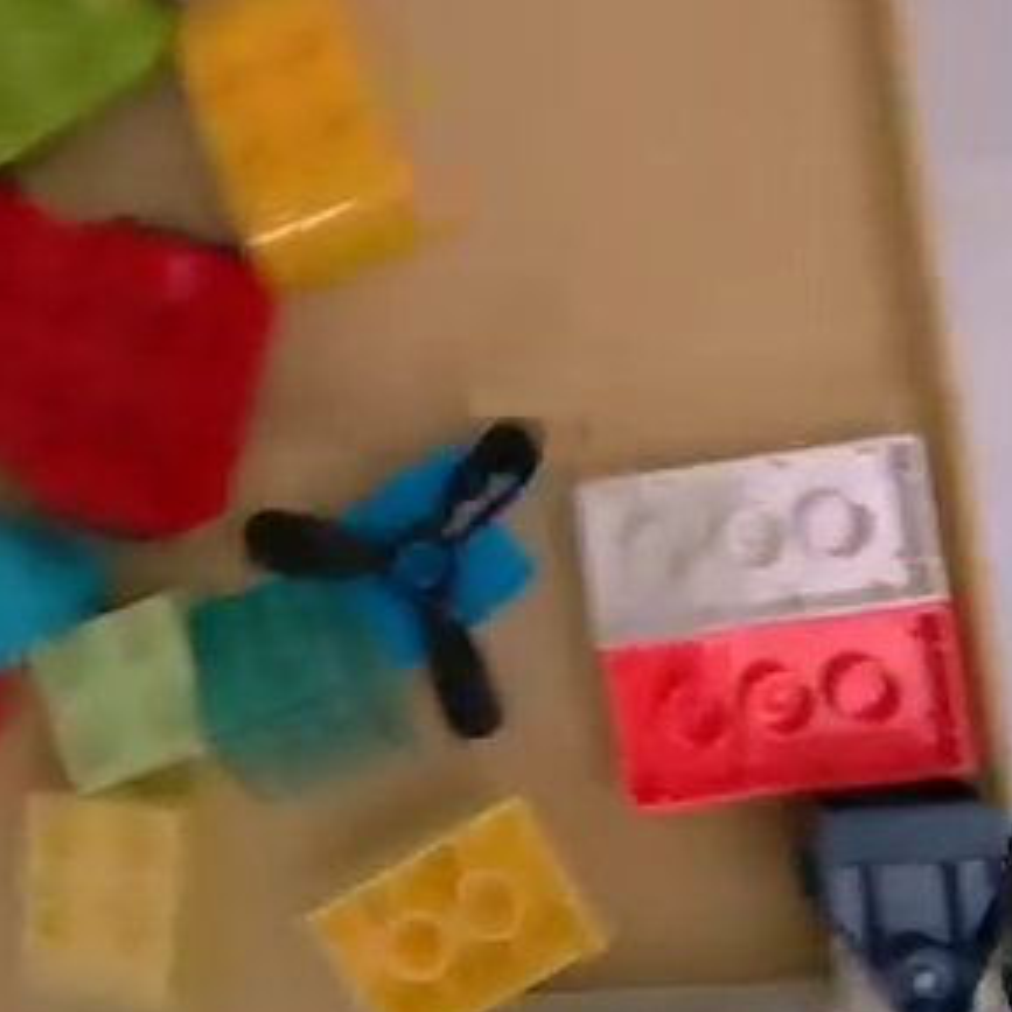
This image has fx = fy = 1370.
Operator: If a curtain were drawn across the photo starting from the left edge, would the light green block @ 117,684 be hidden before the centre is?
Robot: Yes.
Operator: If you read the photo like a line of Hebrew text, does the light green block @ 117,684 come before or after the middle?
Robot: After.
Operator: Rotating the picture 90 degrees counterclockwise, which would sit farther left, the small yellow block @ 477,919 or the light green block @ 117,684?
Robot: The light green block.
Operator: Scanning the photo bottom row first and moving up, which gets encountered later, the small yellow block @ 477,919 or the light green block @ 117,684?
Robot: The light green block.
